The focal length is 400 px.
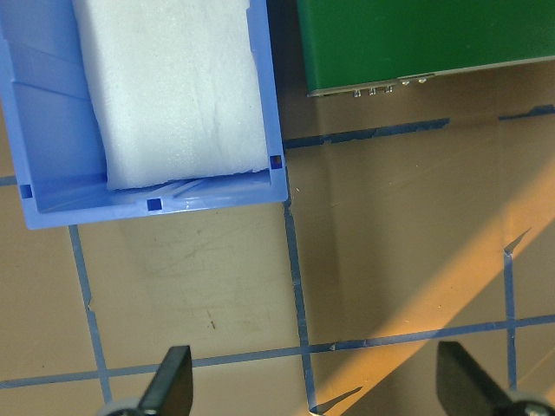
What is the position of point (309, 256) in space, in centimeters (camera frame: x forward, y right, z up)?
(44.5, 3.2, -5.2)

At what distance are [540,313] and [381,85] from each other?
0.327 metres

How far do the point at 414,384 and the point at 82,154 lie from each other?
1.429 ft

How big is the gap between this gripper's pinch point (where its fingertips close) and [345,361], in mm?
333

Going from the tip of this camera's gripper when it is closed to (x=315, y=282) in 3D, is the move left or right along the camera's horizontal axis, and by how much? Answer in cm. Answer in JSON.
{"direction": "right", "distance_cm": 2.7}

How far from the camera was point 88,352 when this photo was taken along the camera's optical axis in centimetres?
46.0

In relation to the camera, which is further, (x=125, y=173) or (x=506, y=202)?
(x=506, y=202)

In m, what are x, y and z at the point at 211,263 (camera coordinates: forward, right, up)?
(0.445, -0.076, -0.060)

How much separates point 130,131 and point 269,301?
232 millimetres

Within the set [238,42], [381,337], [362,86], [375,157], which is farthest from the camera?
[381,337]

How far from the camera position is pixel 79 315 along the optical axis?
453mm

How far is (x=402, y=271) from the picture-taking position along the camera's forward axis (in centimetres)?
44.9

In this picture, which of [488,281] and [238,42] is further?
[488,281]

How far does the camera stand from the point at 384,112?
42.2 cm

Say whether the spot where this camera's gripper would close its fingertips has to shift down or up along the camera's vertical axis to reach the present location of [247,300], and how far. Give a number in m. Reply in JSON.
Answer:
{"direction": "down", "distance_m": 0.045}

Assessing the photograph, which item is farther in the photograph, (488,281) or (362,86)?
(488,281)

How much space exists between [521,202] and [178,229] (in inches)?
14.81

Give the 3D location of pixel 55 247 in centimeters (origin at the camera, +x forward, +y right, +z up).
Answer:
(44.1, -24.7, -4.2)

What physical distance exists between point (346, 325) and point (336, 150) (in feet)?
0.649

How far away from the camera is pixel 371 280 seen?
17.72 inches

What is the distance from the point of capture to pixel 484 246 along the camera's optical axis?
44.6cm

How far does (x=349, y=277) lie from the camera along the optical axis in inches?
17.69

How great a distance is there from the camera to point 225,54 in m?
0.384

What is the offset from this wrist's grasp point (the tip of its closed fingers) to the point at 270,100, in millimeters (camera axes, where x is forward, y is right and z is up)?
(132, -19, 137)

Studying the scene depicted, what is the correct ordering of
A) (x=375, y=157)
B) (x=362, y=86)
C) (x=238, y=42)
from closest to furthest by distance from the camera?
(x=362, y=86) → (x=238, y=42) → (x=375, y=157)

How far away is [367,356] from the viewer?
1.521ft

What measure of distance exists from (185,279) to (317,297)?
0.150 m
